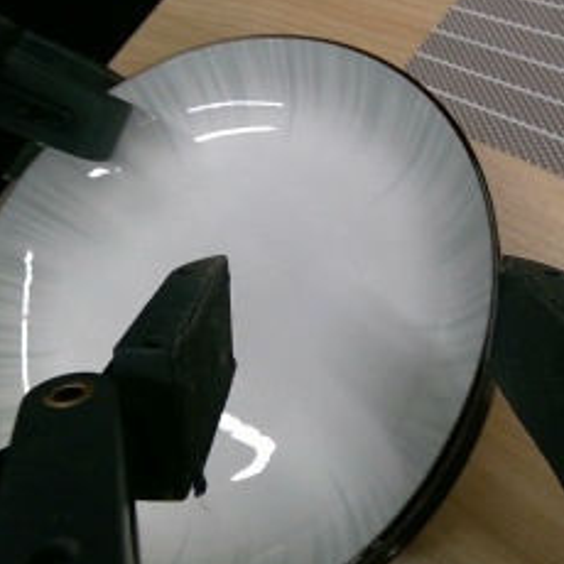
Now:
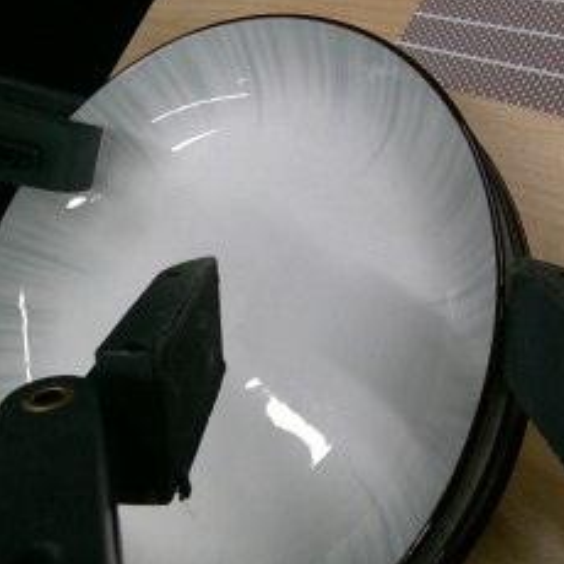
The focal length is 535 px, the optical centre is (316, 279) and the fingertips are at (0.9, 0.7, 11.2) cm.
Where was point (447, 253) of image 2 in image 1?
[446, 285]
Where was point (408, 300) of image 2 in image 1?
[402, 321]
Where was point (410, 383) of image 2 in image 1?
[393, 396]
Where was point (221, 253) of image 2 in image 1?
[232, 249]
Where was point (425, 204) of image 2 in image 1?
[433, 236]
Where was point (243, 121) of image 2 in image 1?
[273, 128]
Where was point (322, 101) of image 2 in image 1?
[351, 126]
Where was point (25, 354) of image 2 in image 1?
[24, 308]
